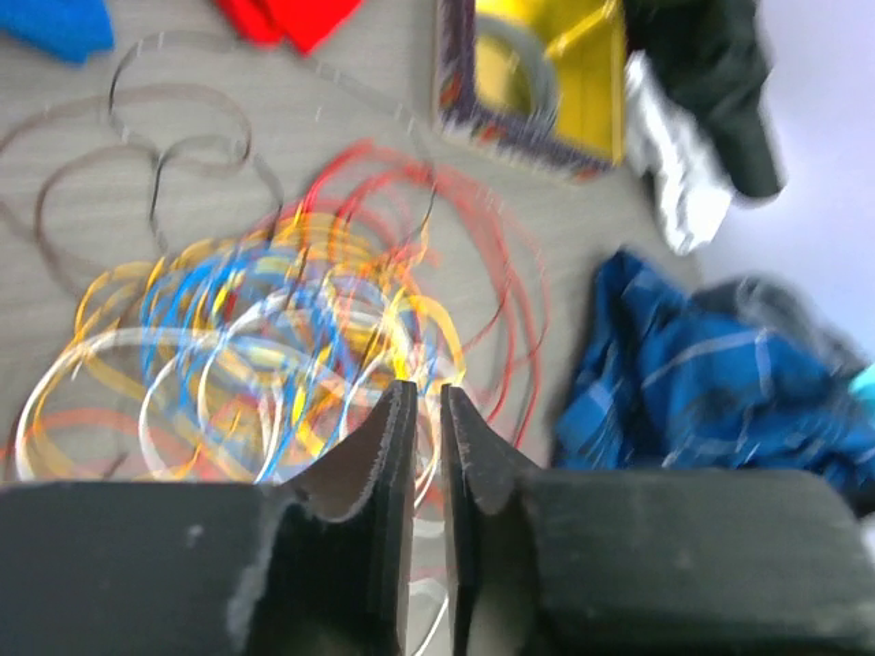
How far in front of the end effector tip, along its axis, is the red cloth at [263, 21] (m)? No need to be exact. 0.28
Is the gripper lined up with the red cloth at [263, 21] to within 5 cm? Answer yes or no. no
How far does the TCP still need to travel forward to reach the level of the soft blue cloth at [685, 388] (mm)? 151
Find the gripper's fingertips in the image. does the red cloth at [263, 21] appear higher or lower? higher
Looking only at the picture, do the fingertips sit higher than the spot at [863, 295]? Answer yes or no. no
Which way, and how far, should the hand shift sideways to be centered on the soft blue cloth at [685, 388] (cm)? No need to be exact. right 20
